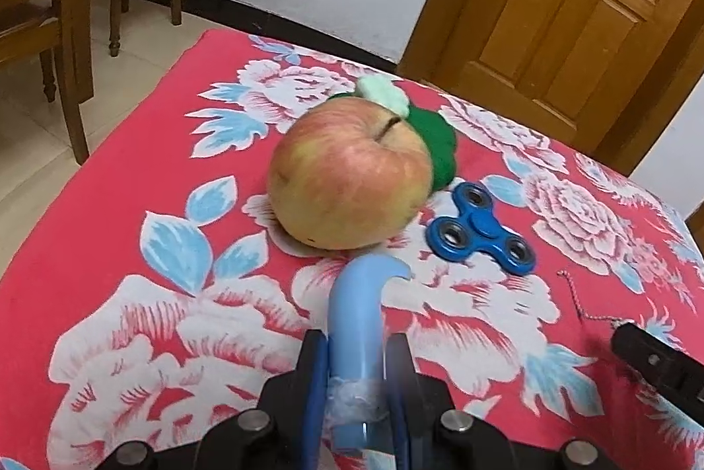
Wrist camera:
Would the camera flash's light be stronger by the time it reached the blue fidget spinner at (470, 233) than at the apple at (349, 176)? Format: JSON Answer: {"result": "no"}
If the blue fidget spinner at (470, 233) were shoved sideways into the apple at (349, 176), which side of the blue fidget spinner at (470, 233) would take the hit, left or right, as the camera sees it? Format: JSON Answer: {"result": "left"}
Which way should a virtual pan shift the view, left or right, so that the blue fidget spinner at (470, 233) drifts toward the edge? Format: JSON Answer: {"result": "left"}
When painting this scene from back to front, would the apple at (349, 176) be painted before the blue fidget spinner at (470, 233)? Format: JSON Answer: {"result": "no"}
